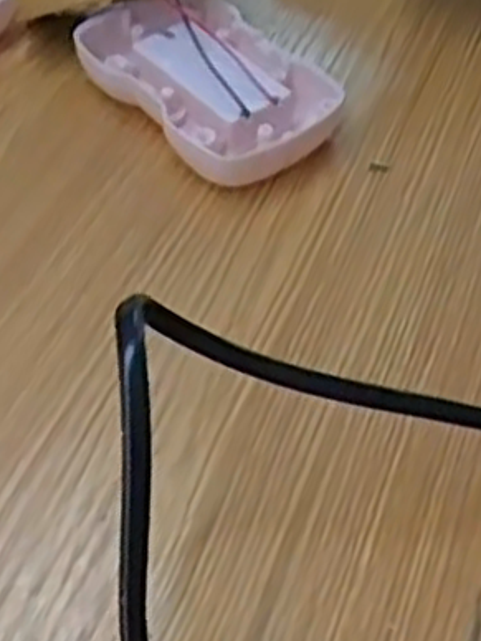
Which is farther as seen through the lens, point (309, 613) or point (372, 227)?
point (372, 227)

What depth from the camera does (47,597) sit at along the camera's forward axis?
0.757 feet

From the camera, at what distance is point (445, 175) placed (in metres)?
0.32

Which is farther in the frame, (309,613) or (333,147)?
(333,147)

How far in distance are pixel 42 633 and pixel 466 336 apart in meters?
0.13

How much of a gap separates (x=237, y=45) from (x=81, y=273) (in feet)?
0.34

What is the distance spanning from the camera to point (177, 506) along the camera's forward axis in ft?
0.82

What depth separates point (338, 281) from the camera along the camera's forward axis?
0.29m

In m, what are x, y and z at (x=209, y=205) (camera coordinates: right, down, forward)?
(-0.009, -0.035, 0.312)

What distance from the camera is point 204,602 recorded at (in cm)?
23.3

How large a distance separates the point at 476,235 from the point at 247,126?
0.251 ft

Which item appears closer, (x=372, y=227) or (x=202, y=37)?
(x=372, y=227)

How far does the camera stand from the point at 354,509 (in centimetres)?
24.7

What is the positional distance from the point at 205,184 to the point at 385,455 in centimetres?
10.6

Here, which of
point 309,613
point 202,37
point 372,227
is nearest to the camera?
point 309,613

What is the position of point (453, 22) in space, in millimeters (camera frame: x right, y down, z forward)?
(78, -109, 374)

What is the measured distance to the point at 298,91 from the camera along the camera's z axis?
0.34 m

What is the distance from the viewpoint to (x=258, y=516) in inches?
9.74

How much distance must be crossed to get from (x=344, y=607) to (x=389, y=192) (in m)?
0.13

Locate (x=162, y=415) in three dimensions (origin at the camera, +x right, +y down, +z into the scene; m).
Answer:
(-0.019, 0.024, 0.267)

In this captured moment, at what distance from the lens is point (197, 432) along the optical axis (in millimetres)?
262

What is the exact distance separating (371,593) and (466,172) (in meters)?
0.14

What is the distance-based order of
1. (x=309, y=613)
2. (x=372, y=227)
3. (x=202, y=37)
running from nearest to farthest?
(x=309, y=613) < (x=372, y=227) < (x=202, y=37)
